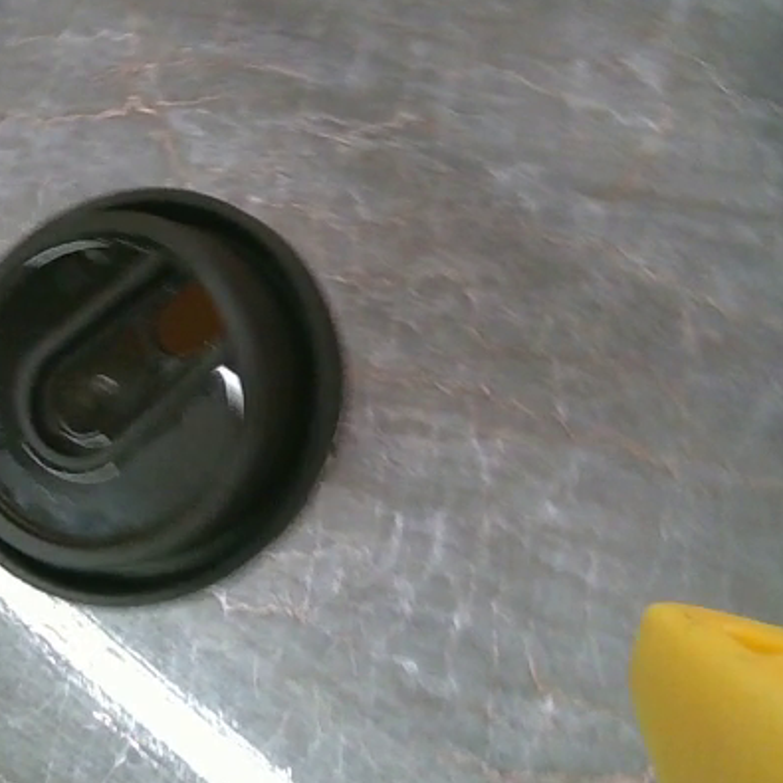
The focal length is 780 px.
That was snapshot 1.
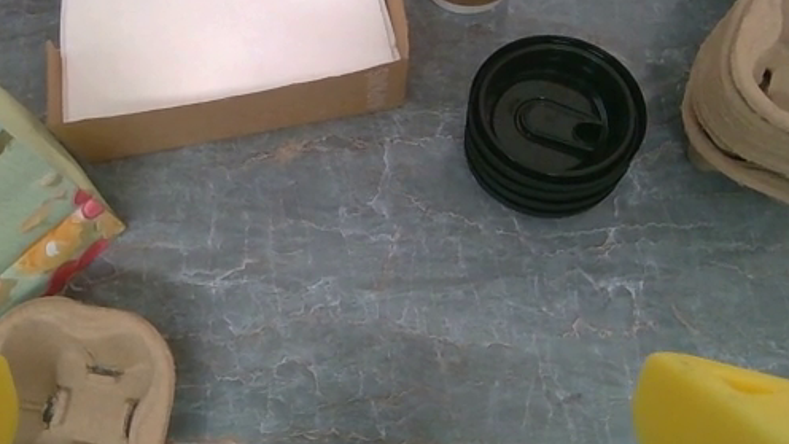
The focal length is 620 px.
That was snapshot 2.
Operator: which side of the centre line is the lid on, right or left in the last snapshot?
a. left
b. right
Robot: b
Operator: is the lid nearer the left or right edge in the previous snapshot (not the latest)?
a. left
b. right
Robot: a
